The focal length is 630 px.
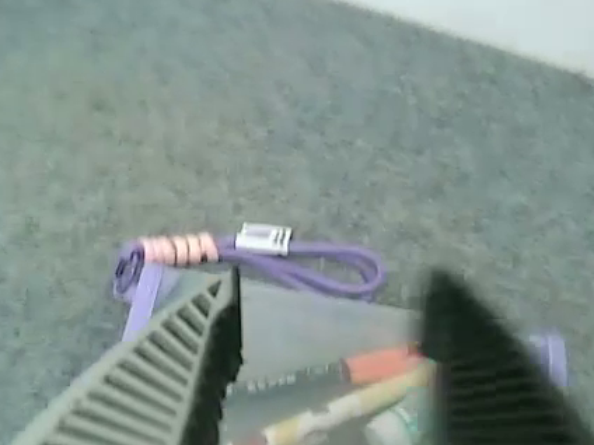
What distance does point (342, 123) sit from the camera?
1.419 feet

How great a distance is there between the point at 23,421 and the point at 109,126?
181mm

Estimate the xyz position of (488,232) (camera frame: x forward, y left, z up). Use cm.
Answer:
(40.1, -12.1, -0.6)

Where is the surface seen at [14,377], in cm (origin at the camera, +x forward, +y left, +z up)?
(29.1, 12.8, -7.0)

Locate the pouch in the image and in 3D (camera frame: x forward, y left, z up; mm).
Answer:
(331, 403), at (315, -17, -88)

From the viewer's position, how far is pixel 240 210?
37.1 centimetres

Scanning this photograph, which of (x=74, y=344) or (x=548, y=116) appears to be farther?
(x=548, y=116)

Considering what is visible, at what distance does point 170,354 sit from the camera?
10.4 cm

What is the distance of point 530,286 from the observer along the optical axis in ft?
1.254

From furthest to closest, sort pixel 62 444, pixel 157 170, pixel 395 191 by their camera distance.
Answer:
pixel 395 191, pixel 157 170, pixel 62 444

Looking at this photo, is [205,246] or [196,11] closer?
[205,246]

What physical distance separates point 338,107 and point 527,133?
0.144 meters

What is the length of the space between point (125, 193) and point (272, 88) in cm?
13.6

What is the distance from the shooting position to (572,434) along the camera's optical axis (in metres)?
0.092

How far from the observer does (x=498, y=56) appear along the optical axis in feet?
1.696

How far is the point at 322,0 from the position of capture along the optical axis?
1.687 ft

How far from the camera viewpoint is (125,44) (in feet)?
1.429

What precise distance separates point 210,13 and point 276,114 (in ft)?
0.370
